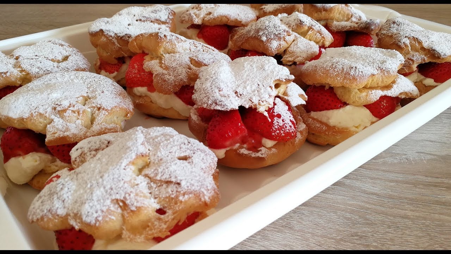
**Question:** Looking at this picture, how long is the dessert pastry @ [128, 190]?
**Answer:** approximately 9 cm

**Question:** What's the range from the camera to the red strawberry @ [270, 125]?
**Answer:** approximately 28 cm

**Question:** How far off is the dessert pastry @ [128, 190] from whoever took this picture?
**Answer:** approximately 22 cm

